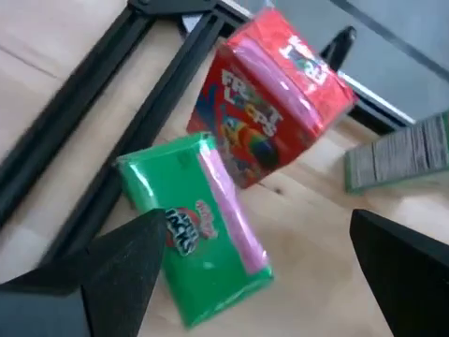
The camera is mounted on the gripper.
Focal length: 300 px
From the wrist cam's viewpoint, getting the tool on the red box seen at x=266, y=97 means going up.
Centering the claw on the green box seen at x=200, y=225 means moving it 24 mm to the left and 7 mm down.
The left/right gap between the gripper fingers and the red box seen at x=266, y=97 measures 6 mm to the right.
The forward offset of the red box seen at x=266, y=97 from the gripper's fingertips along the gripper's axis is 67 mm.
